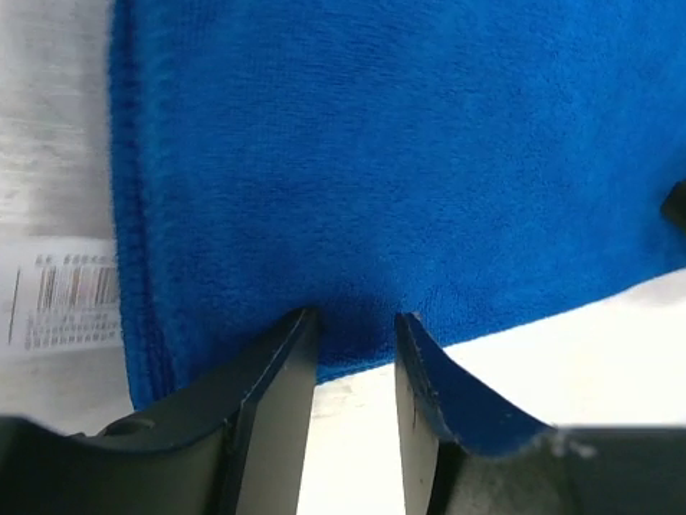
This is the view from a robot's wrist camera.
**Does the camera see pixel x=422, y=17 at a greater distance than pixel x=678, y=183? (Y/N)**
N

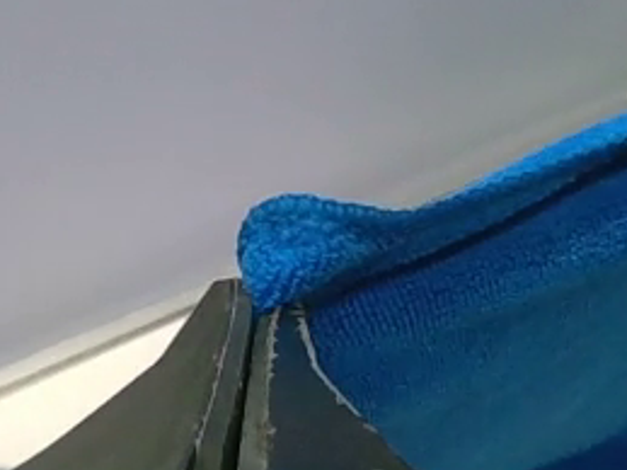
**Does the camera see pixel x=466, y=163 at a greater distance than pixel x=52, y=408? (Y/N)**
Y

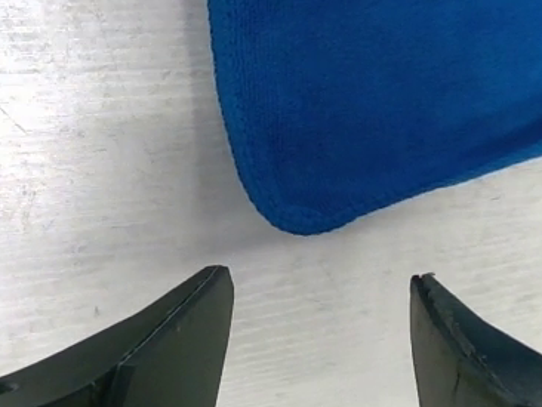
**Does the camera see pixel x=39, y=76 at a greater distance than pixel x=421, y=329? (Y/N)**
Y

